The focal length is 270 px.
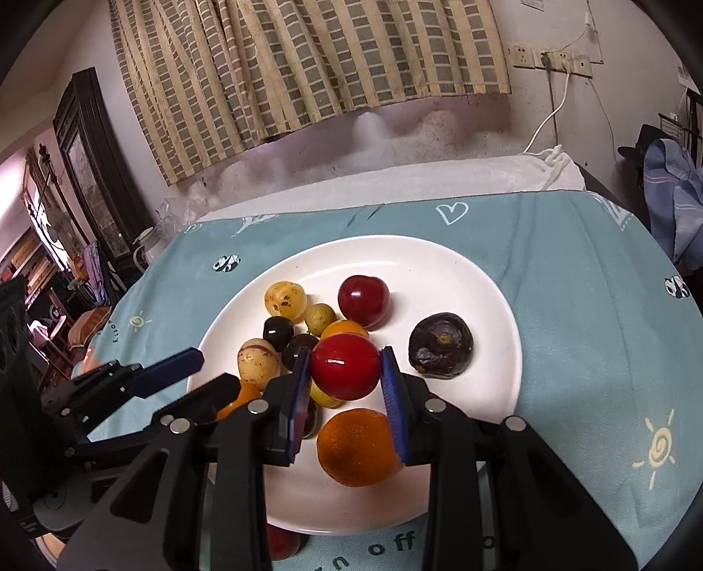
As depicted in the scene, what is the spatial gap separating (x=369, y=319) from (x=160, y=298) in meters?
0.38

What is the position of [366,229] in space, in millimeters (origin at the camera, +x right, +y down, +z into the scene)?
(23, -72, 335)

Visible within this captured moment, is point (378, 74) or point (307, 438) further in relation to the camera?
point (378, 74)

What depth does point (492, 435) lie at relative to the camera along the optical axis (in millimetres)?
67

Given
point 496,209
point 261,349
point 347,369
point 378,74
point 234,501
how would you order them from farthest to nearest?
point 378,74 > point 496,209 > point 261,349 > point 347,369 > point 234,501

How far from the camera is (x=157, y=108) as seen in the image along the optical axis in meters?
0.77

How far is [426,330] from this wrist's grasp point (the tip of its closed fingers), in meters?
0.07

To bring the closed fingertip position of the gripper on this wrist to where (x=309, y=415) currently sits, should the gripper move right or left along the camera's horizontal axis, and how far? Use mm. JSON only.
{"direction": "left", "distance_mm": 25}

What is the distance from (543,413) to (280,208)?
0.51 m

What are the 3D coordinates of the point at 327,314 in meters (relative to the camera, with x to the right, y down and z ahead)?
(-0.016, 0.022, 0.218)

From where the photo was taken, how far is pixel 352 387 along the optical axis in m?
0.11

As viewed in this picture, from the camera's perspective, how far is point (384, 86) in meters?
0.64

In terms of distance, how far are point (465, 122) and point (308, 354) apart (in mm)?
937

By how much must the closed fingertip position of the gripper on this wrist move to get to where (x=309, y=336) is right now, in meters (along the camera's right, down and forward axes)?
(-0.030, 0.001, 0.073)

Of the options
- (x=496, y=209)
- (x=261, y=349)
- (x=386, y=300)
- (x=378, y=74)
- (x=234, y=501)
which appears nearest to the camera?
(x=234, y=501)

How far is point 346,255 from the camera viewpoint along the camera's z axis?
273 millimetres

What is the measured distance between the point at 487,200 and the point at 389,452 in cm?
30.9

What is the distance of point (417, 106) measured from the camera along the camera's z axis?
733mm

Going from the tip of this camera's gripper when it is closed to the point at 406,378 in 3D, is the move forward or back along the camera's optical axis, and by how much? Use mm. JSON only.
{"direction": "back", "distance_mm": 33}

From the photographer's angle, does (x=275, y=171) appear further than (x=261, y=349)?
Yes

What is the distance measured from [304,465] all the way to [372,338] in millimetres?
111

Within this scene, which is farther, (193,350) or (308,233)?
(308,233)

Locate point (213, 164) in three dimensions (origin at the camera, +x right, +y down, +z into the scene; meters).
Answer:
(-0.580, -0.526, 0.975)

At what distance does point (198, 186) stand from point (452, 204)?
1238 millimetres

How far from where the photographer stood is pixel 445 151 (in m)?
0.82

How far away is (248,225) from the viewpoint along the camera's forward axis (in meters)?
0.47

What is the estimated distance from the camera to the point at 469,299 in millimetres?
192
